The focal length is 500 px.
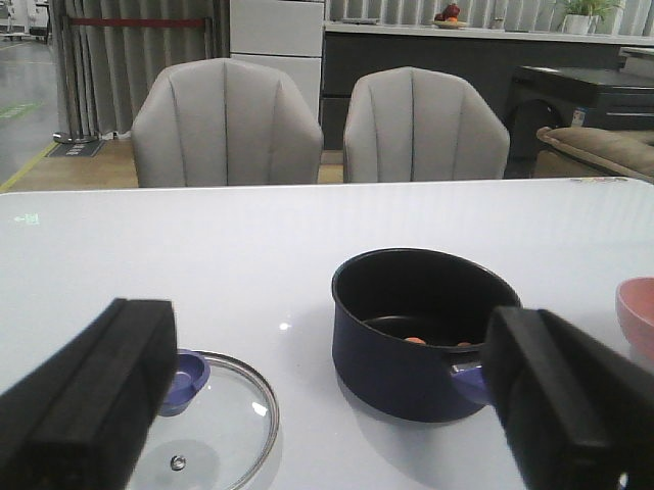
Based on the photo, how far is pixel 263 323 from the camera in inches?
21.79

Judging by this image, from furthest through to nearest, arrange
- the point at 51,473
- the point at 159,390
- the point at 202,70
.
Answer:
the point at 202,70, the point at 159,390, the point at 51,473

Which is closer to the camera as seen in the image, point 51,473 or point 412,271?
point 51,473

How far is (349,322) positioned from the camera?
0.422 m

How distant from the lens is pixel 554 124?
2046 millimetres

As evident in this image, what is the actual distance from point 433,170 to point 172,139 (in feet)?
2.407

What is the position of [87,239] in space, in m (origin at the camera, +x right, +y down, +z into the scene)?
(-0.340, 0.024, 0.714)

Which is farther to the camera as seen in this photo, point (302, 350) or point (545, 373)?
point (302, 350)

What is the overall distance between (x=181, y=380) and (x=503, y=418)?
35.1 cm

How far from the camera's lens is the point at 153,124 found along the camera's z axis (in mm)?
1232

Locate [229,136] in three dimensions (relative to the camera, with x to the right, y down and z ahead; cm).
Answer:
(-26.9, -23.6, 137.3)

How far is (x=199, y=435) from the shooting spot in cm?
40.9

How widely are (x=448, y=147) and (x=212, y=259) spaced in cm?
96.1

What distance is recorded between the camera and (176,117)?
50.87 inches

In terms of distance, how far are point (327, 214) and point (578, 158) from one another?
1.270m

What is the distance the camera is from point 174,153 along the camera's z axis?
1287 millimetres

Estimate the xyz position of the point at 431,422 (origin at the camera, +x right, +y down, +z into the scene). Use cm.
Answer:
(8.8, 16.9, 42.6)

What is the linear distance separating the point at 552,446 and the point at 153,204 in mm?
832

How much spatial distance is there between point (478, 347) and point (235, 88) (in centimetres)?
113.5

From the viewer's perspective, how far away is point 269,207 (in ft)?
2.805

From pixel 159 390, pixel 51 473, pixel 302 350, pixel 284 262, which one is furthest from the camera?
pixel 284 262

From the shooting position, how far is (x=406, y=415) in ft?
1.396

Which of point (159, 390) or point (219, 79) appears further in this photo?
point (219, 79)
